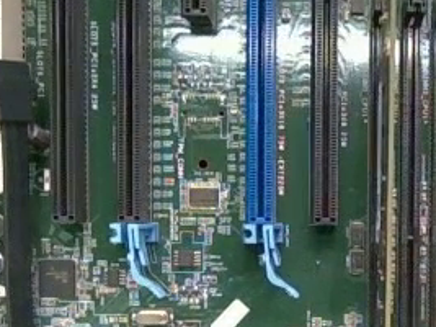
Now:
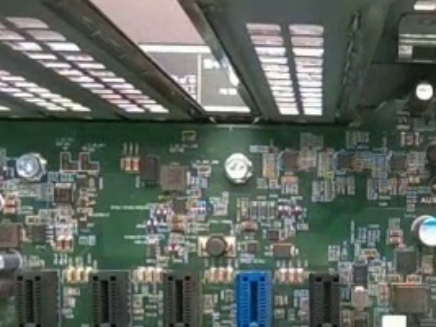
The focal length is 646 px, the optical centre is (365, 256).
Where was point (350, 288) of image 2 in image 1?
out of view
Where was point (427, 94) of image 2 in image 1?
out of view
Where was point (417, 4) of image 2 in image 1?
out of view
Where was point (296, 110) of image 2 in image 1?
out of view
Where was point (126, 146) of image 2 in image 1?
out of view
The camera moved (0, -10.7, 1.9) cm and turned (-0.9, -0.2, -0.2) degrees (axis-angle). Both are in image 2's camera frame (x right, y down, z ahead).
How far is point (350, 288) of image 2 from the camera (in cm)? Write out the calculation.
Same point in image 1: out of view, so can't triangulate
Depth by eye ≈ 19.0 cm
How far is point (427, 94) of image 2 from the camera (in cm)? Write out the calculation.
Same point in image 1: out of view, so can't triangulate
Depth by eye ≈ 17.7 cm
